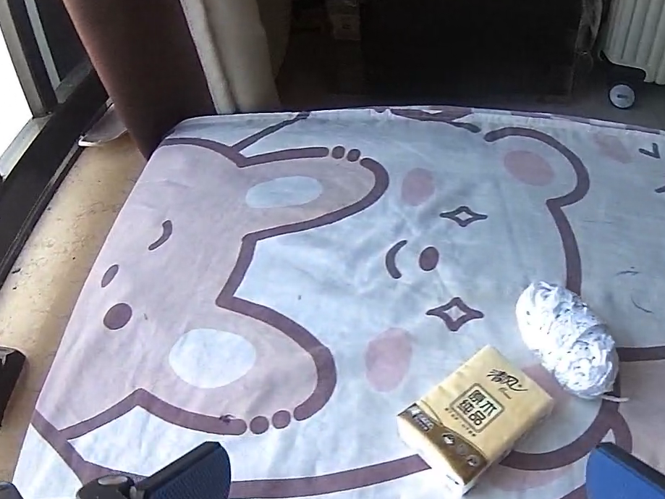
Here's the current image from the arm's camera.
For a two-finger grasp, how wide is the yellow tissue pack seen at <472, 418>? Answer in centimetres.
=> Roughly 7.6 centimetres.
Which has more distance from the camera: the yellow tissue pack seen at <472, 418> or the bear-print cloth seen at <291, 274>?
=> The bear-print cloth lies farther out.
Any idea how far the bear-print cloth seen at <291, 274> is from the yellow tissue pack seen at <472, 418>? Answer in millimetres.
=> Around 178 millimetres, point to point.
